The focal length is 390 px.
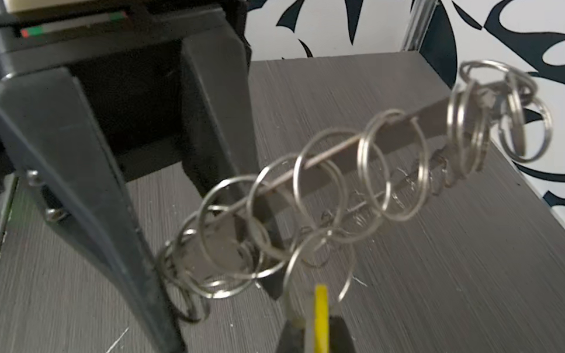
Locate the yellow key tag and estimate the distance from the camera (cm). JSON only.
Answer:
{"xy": [319, 326], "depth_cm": 8.7}

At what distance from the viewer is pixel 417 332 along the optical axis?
1.460ft

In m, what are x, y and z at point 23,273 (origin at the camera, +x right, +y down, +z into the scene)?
(-0.264, 0.089, 0.448)

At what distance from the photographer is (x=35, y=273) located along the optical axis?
44.9cm

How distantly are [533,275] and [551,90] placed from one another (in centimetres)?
27.1

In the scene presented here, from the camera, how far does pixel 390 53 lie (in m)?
0.804

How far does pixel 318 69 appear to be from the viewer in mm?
733

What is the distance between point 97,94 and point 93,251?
0.156ft

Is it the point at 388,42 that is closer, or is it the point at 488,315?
the point at 488,315

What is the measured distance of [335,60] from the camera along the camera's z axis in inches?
29.91

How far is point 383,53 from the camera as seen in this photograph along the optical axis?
2.627 ft

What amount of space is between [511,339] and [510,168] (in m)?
0.273

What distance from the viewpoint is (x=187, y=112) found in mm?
153

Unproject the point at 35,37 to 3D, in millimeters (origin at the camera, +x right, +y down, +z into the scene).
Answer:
(-72, -39, 117)

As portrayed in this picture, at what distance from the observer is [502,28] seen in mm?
635

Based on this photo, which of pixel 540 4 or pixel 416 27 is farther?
pixel 416 27

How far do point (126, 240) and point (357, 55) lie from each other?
29.40 inches

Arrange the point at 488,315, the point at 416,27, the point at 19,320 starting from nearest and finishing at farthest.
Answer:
the point at 19,320
the point at 488,315
the point at 416,27
